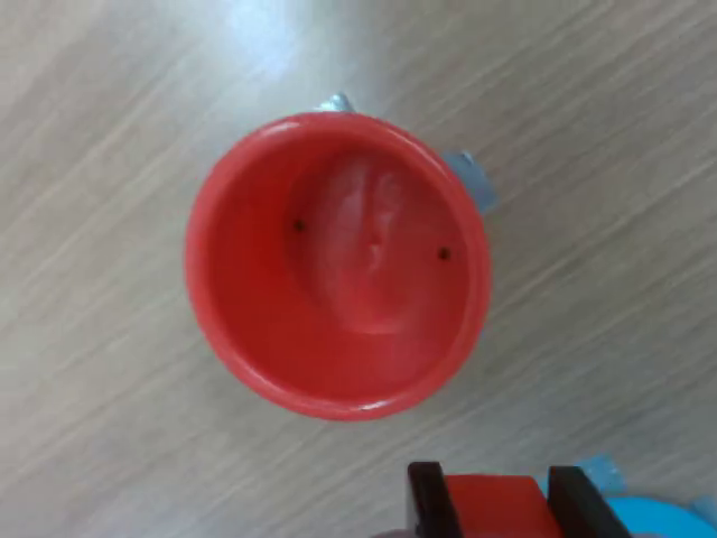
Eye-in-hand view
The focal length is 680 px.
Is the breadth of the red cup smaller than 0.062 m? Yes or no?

no

